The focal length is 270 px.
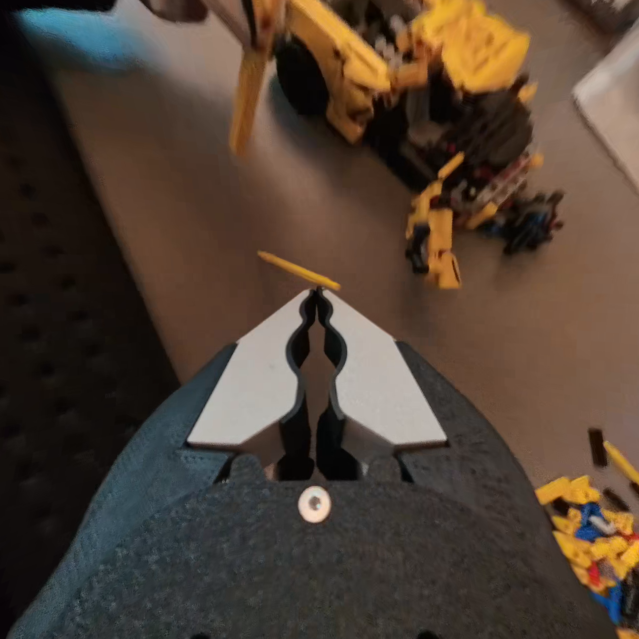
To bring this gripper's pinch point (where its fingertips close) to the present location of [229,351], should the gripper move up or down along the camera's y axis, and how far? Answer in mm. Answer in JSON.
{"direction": "down", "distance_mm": 26}

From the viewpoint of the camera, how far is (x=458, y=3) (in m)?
0.166

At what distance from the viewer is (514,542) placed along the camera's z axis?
0.157 feet

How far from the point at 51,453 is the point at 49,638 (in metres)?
0.140

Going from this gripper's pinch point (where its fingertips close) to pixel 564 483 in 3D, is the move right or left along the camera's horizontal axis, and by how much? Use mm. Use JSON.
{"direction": "right", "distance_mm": 164}

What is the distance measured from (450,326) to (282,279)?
12.8cm

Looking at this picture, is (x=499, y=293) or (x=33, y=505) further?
(x=499, y=293)

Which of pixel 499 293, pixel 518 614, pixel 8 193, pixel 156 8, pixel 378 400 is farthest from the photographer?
pixel 499 293

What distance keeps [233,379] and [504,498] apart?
0.071 meters

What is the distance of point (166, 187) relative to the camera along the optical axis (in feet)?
0.632

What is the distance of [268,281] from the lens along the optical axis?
7.42 inches

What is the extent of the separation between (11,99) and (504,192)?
0.338 meters

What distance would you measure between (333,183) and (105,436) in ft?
0.722

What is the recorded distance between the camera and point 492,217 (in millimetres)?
210

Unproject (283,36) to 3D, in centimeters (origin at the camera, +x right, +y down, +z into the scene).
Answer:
(-2.5, -19.7, 18.6)

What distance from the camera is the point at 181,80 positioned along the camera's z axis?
0.696 ft

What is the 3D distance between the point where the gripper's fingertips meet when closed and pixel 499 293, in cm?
15.2

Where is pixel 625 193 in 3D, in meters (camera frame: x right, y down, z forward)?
(0.281, -0.116, 0.246)

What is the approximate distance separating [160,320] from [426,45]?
9.13 inches

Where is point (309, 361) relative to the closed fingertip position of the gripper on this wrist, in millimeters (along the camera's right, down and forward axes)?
(-6, 44, 28)

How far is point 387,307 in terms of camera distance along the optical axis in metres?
0.196

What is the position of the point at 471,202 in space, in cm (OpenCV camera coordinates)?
(10.7, -8.3, 19.0)

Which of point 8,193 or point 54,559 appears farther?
point 8,193

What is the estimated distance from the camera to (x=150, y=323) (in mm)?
168

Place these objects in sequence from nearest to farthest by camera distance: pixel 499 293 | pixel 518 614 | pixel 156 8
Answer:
1. pixel 518 614
2. pixel 156 8
3. pixel 499 293

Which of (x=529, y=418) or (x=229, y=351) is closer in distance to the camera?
(x=229, y=351)

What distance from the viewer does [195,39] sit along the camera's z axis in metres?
0.222
